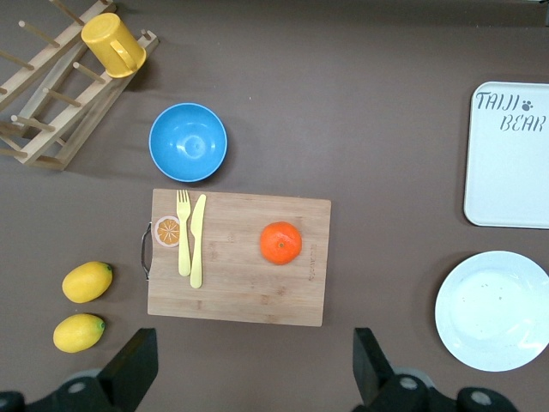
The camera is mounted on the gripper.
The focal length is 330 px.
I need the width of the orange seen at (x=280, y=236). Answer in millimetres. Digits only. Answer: 70
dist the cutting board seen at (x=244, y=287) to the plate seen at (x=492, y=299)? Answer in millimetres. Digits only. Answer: 474
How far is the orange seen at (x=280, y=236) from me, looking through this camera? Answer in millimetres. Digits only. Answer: 559
